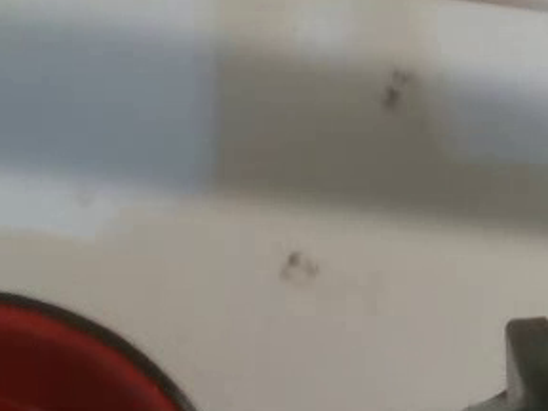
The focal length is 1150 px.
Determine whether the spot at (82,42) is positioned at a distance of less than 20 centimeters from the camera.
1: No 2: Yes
1
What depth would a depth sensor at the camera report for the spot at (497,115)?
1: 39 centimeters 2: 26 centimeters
1
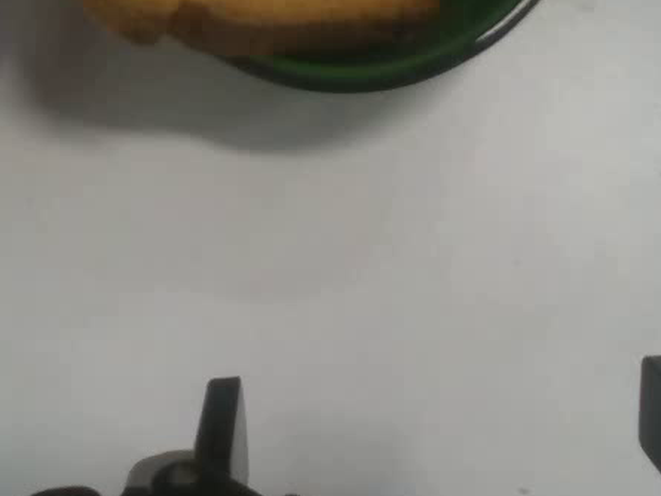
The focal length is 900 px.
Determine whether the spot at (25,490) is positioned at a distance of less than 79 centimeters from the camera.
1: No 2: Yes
2
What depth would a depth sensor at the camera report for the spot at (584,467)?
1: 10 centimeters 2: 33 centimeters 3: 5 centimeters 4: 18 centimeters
2
